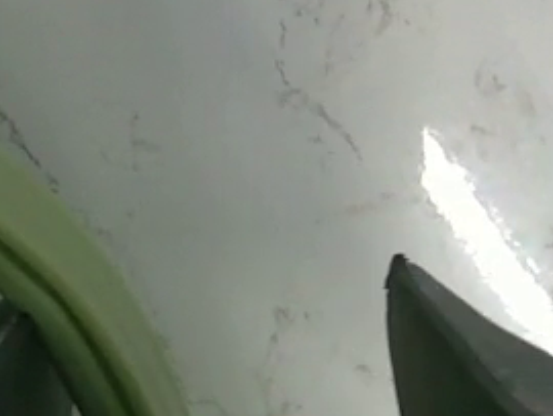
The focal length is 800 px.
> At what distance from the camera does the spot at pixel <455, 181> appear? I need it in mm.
189 mm
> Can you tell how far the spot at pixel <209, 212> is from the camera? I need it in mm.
193 mm
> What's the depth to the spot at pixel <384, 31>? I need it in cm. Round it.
18 cm
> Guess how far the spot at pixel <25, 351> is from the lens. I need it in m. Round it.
0.11 m
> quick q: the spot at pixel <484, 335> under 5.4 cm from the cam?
Nope
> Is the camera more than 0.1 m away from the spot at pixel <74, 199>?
Yep
